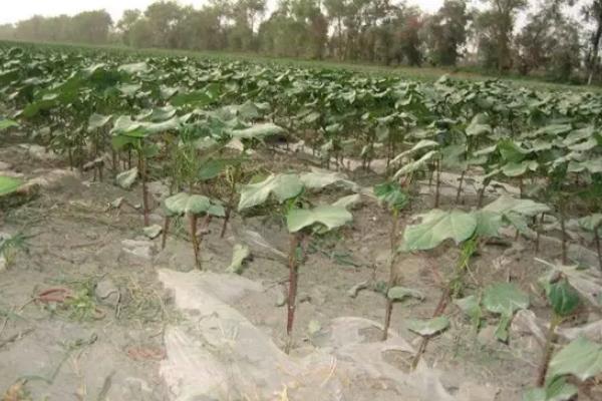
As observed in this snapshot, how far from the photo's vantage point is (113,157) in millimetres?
3865

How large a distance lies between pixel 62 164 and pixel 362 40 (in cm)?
4863

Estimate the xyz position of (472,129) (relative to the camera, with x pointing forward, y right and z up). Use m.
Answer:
(3.47, 1.05, 0.43)

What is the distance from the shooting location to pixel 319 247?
3229mm

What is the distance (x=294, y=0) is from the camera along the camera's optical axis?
58.1 m

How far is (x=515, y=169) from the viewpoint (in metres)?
2.67

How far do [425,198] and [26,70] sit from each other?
3.76 metres

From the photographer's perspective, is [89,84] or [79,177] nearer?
[89,84]

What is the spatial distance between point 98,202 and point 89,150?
121 cm

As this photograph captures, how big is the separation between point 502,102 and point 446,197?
6.38ft

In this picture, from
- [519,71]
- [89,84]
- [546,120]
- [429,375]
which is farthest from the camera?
[519,71]

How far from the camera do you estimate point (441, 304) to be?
6.63 feet

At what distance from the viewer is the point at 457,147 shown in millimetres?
3266

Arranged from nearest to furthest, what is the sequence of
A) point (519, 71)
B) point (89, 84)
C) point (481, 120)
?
point (89, 84), point (481, 120), point (519, 71)

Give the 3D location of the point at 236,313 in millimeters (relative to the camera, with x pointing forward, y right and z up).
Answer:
(2238, -255, -445)

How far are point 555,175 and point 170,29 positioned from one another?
245 ft

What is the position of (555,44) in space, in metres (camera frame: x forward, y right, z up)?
(38.19, 17.12, 10.50)

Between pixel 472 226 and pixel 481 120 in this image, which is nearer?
pixel 472 226

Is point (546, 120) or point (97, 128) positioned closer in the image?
point (97, 128)

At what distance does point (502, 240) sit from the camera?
344cm

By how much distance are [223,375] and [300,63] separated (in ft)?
95.0

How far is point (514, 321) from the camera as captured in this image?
2.38 metres

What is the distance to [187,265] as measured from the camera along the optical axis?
2.71 m
